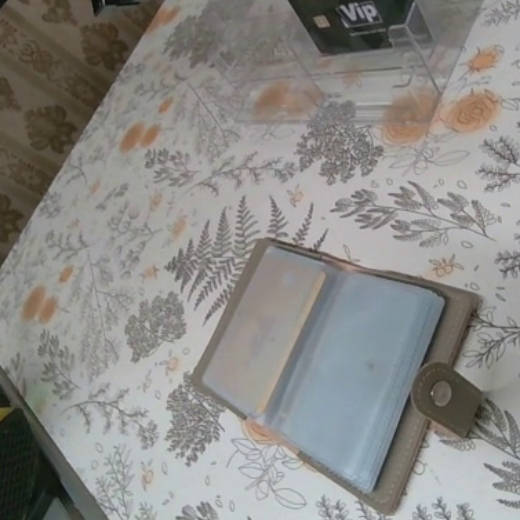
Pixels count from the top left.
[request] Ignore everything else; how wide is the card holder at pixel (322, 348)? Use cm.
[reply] Approximately 10.5 cm.
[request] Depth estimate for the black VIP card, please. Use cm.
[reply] Depth: 33.8 cm.
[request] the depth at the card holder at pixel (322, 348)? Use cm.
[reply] Approximately 28.4 cm.
